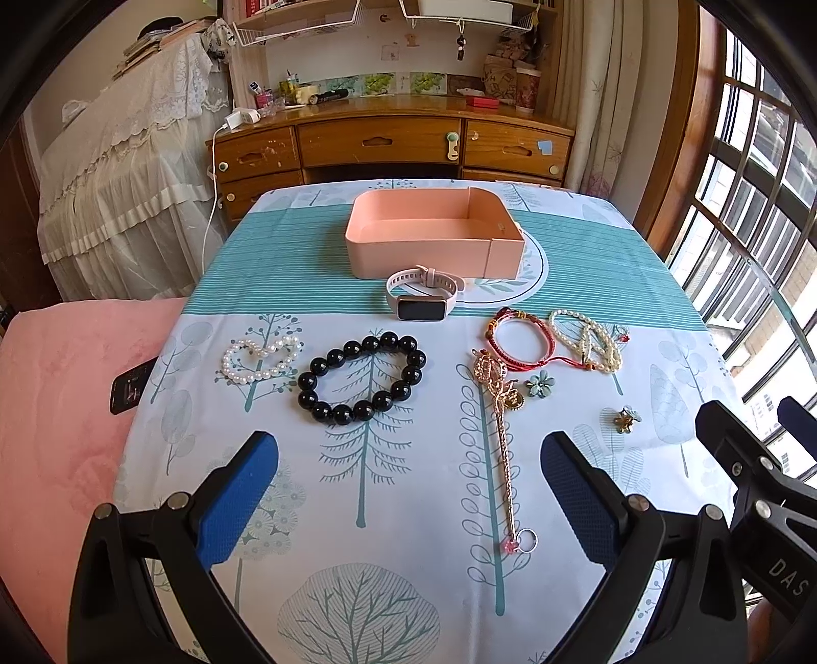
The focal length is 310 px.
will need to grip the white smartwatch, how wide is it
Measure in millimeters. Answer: ~70 mm.
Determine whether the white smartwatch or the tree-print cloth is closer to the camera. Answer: The tree-print cloth.
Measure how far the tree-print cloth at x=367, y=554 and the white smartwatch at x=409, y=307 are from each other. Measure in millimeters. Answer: ~197 mm.
